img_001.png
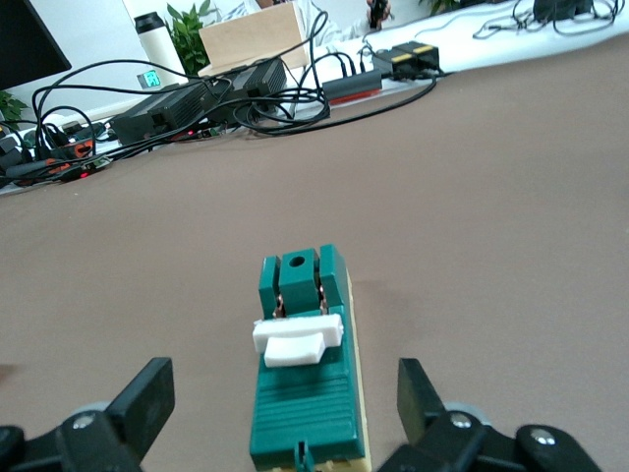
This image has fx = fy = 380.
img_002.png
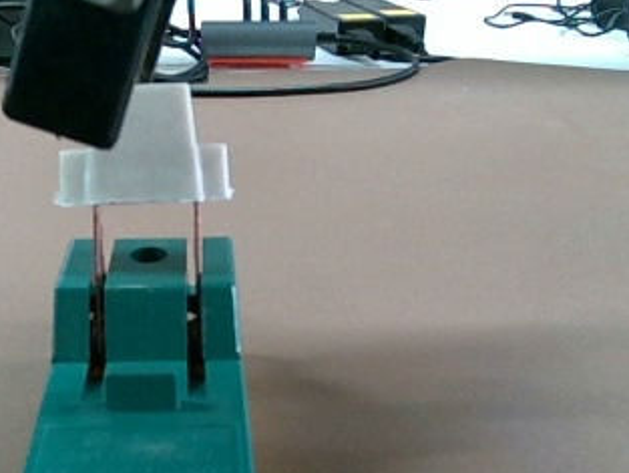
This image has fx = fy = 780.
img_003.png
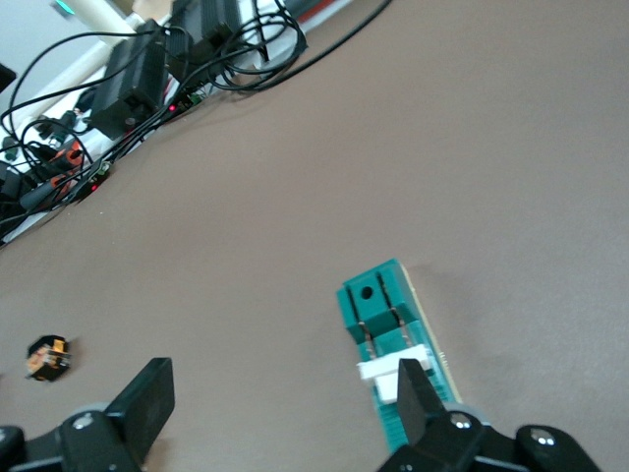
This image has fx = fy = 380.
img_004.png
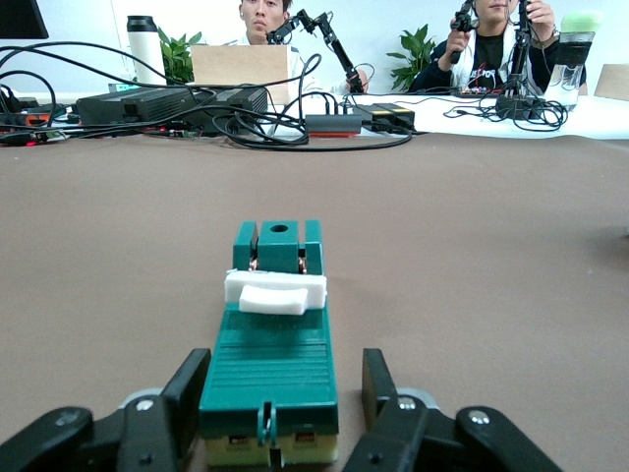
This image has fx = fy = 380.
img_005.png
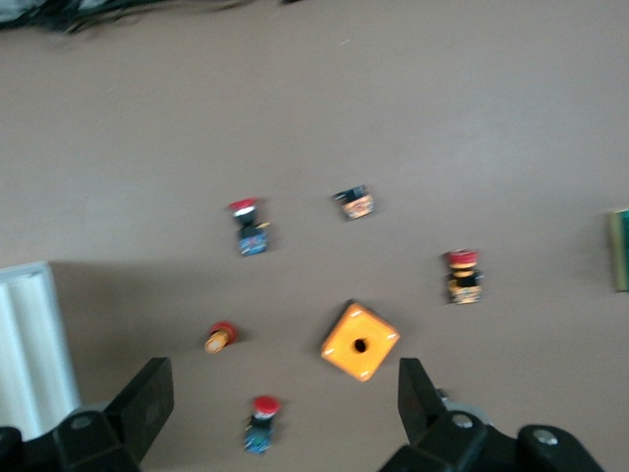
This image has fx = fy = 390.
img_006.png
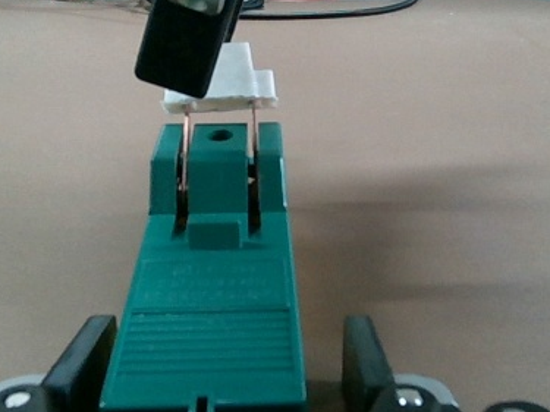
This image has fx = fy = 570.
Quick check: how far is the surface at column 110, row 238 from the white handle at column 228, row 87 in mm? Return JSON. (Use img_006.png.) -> {"result_mm": 76}
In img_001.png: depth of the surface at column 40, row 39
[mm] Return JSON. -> {"result_mm": 668}
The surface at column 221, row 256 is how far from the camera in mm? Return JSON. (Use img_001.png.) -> {"result_mm": 322}
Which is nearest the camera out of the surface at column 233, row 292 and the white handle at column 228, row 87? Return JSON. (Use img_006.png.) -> {"result": "surface at column 233, row 292"}
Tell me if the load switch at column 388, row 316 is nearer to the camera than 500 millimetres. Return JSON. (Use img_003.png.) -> {"result": true}
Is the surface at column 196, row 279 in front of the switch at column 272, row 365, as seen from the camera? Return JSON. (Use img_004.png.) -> {"result": false}
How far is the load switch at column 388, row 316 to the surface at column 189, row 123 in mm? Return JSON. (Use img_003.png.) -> {"result_mm": 475}
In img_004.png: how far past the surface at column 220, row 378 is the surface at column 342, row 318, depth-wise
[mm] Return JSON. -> {"result_mm": 76}
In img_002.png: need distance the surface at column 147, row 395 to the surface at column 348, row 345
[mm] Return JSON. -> {"result_mm": 100}
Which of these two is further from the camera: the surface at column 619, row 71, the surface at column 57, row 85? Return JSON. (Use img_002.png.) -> {"result": "surface at column 619, row 71"}
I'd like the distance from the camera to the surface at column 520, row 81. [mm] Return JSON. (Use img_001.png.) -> {"result_mm": 485}
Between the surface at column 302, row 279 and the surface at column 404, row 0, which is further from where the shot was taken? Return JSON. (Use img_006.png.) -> {"result": "surface at column 404, row 0"}
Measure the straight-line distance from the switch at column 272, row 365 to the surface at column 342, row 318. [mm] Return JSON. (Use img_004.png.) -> {"result_mm": 77}
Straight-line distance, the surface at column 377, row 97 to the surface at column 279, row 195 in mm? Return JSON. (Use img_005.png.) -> {"result_mm": 197}
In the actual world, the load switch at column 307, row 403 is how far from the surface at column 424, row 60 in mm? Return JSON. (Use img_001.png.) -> {"result_mm": 653}
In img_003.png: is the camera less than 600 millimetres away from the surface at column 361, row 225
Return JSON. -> {"result": true}
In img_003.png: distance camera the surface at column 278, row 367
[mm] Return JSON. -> {"result_mm": 302}
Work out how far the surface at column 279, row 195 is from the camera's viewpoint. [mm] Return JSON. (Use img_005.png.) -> {"result_mm": 563}
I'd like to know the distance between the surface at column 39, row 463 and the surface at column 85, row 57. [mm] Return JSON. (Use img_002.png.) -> {"result_mm": 75}
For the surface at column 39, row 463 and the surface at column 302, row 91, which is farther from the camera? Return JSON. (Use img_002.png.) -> {"result": "surface at column 302, row 91"}
